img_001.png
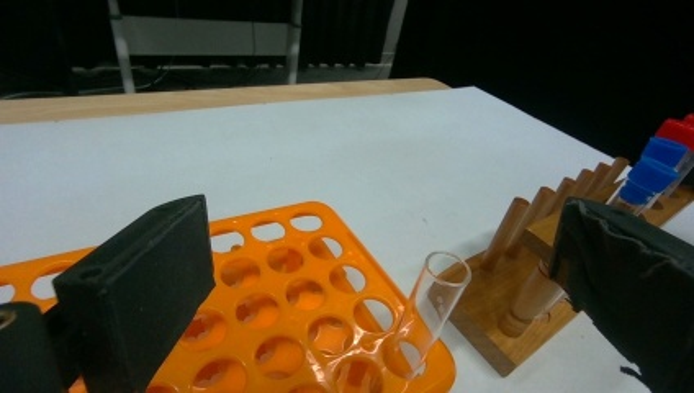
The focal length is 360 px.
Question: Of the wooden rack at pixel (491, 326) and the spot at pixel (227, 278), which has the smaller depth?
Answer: the spot at pixel (227, 278)

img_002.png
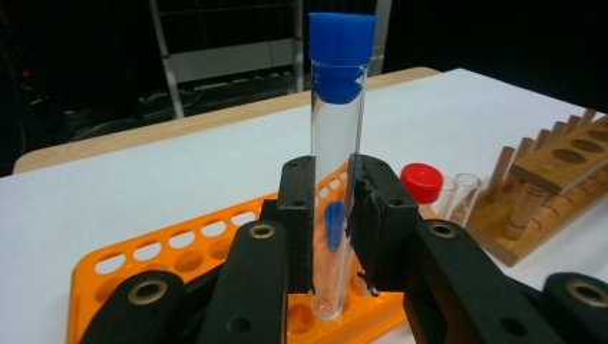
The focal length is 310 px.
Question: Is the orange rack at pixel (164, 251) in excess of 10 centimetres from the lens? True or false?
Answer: true

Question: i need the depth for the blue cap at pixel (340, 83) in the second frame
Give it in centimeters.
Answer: roughly 6.6 centimetres

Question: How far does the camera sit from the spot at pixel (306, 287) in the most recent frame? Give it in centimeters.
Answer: roughly 8.6 centimetres

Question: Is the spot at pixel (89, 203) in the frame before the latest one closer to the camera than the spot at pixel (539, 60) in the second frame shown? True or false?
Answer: true

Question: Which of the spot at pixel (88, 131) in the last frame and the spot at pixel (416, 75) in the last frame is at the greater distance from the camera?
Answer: the spot at pixel (88, 131) in the last frame

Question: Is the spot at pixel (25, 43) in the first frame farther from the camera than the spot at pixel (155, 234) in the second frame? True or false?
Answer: true

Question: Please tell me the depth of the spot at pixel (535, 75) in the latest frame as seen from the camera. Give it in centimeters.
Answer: roughly 99.8 centimetres

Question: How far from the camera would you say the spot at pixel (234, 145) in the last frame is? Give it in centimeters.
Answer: roughly 41.2 centimetres

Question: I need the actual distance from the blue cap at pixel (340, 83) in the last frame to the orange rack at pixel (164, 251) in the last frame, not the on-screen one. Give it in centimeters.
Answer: roughly 18.9 centimetres

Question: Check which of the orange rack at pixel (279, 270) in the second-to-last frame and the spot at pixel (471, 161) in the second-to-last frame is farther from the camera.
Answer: the spot at pixel (471, 161) in the second-to-last frame

